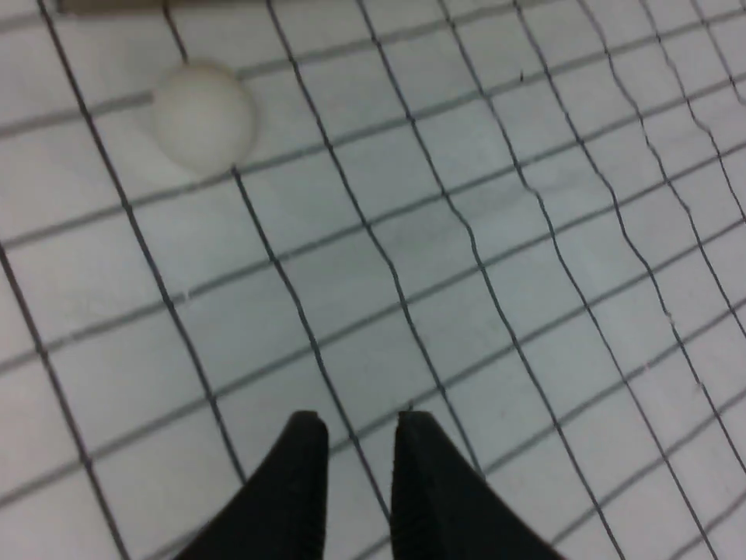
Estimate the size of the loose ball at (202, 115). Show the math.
Real size ≈ 4.4 cm
Endpoints: (175, 68), (233, 167)
Apparent size = sqrt((233 - 175)^2 + (167 - 68)^2) = 115 px
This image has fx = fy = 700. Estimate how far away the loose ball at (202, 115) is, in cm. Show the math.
Depth = focal length * real size / apparent size = 700 * 4.4 / 115 = 26.8 cm
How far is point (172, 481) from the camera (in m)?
0.260
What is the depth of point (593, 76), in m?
0.407
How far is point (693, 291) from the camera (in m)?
0.393
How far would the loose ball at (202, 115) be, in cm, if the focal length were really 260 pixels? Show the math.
Depth = focal length * real size / apparent size = 260 * 4.4 / 115 = 9.9 cm
